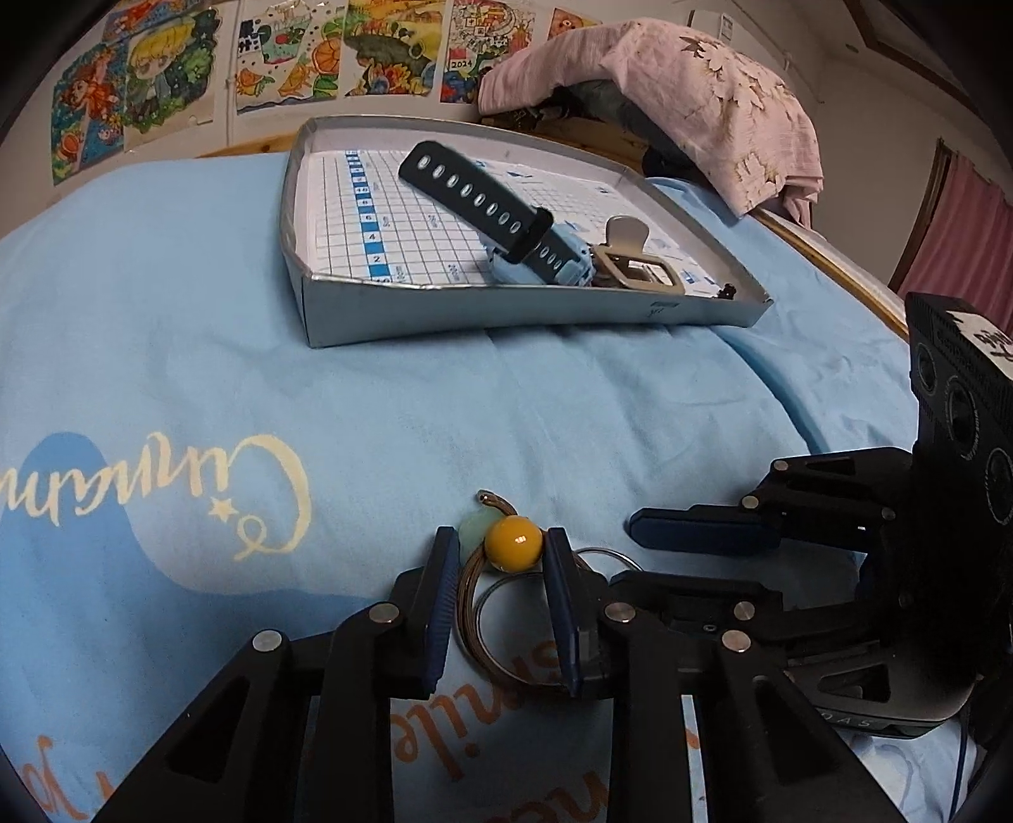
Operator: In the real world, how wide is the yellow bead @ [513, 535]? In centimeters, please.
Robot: About 1.6 cm.
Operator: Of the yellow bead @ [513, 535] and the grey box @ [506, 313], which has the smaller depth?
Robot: The yellow bead.
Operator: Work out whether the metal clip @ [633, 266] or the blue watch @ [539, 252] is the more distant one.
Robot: The metal clip.
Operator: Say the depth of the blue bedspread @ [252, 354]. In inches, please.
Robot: About 4.8 in.
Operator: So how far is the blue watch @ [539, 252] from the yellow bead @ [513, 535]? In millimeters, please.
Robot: About 102 mm.
